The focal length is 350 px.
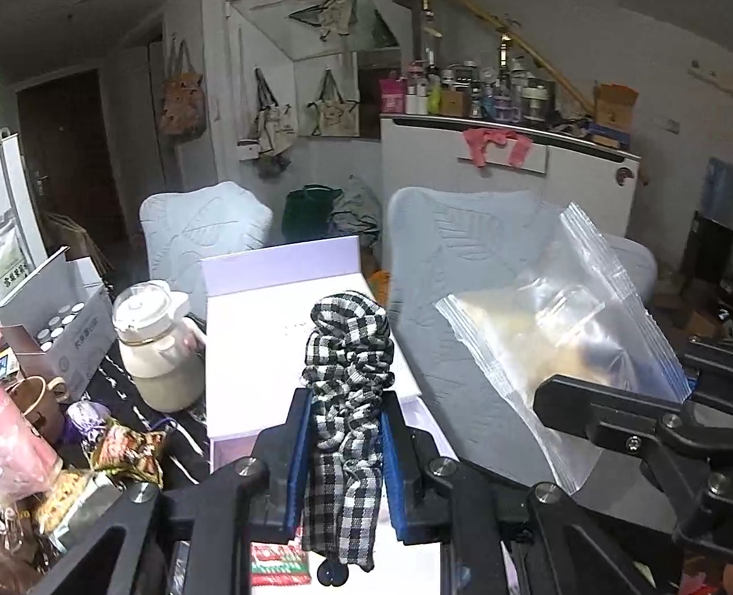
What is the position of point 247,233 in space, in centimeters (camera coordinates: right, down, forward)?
(-16.4, -9.0, 46.5)

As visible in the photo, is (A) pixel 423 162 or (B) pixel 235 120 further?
(B) pixel 235 120

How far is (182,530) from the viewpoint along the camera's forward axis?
0.059 m

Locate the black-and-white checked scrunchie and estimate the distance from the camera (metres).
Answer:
(347, 379), 0.111 metres

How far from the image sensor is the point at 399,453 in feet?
0.281

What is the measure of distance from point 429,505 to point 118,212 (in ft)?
13.109

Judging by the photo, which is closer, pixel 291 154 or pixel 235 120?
pixel 235 120

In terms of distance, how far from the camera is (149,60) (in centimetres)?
196.9

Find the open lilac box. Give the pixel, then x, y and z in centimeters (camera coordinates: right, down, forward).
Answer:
(286, 322), at (-9.9, 3.1, 42.7)

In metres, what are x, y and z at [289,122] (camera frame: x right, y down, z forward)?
(-0.457, -1.076, 1.932)

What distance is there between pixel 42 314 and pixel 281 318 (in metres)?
0.413

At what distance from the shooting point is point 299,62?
1853 mm

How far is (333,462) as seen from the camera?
0.097 m

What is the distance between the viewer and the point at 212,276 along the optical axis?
1.467 ft

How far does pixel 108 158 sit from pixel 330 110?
2.413 metres

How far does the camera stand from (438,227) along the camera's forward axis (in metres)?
0.552

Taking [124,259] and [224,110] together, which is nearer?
[224,110]

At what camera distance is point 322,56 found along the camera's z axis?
1.979 meters

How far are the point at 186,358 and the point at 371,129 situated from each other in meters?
2.244
